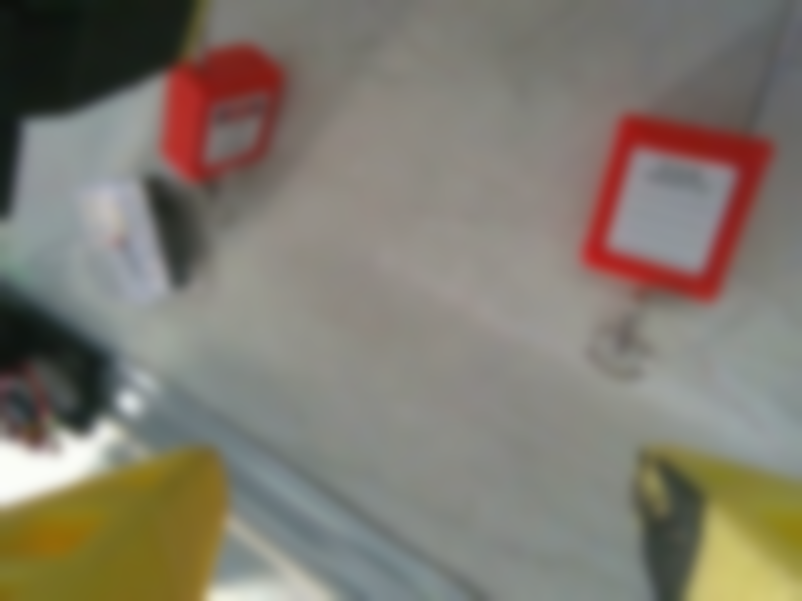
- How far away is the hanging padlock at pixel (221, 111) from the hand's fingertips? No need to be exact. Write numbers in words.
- sixteen centimetres
